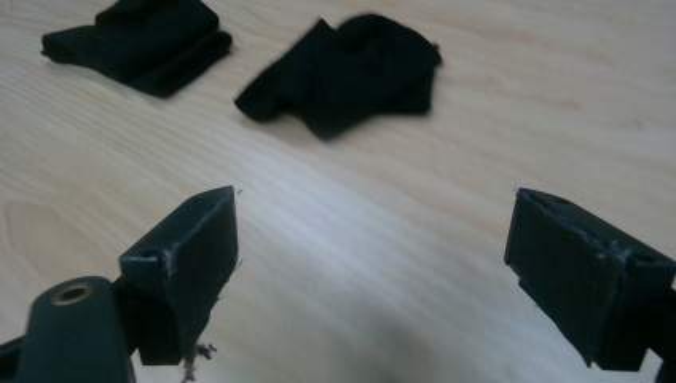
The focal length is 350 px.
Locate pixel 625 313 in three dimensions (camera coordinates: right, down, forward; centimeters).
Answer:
(5.2, 2.2, 6.2)

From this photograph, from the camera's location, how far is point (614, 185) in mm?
171

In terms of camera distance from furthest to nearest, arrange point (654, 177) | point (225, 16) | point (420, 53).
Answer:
point (225, 16) → point (420, 53) → point (654, 177)

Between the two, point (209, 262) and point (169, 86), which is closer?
point (209, 262)

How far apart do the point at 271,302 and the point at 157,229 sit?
0.270 ft

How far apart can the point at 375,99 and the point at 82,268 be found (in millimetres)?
166

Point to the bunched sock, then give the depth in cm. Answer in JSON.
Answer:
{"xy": [343, 72], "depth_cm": 20.0}

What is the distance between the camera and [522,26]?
0.869ft

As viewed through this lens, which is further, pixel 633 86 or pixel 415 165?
pixel 633 86

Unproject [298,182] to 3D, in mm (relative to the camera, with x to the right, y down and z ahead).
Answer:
(-20, -4, 181)

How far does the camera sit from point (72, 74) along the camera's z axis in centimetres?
25.3

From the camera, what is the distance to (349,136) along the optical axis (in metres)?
0.20

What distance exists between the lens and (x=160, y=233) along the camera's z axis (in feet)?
0.23

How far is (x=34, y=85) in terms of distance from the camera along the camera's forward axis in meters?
0.24

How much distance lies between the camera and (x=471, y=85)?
224mm

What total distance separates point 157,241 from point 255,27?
0.852 ft

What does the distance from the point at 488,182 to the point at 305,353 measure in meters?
0.12

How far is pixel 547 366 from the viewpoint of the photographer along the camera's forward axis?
0.410 ft
